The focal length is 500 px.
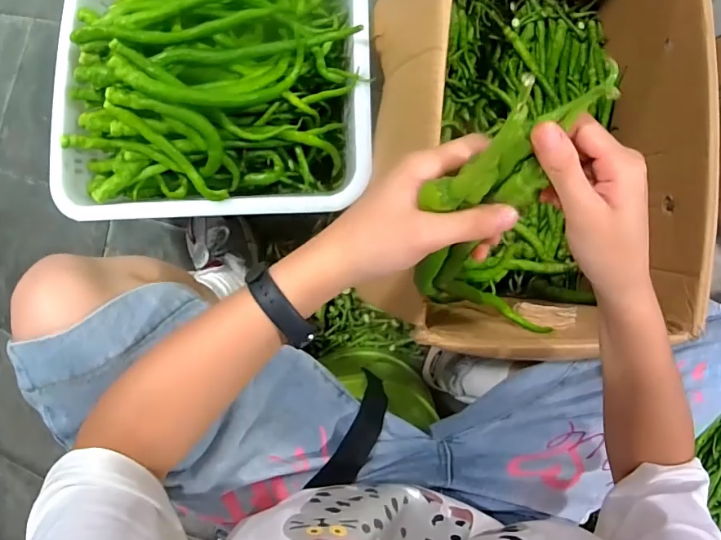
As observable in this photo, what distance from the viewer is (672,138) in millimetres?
513

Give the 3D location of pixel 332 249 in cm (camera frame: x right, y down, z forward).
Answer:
(-1.6, -1.1, 28.6)

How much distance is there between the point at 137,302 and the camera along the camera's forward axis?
0.351 metres

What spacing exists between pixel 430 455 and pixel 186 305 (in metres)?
0.280

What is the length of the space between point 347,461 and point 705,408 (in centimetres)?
39.4

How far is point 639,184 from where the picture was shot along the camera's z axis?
242mm

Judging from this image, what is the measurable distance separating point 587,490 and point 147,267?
48.2cm

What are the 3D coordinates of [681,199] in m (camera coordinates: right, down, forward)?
(0.377, -0.076, 0.498)

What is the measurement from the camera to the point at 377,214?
28.0 centimetres

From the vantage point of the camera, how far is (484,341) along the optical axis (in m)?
0.444

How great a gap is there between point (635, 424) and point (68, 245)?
853 mm

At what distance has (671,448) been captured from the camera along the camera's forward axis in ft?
1.044

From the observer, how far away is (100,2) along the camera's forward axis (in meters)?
0.545

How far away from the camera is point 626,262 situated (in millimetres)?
252

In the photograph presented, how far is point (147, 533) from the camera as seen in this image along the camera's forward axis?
0.249 m

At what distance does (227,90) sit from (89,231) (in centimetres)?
45.9

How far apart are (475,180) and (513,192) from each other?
2.8 cm

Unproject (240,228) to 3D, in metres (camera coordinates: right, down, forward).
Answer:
(-0.185, -0.062, 0.756)
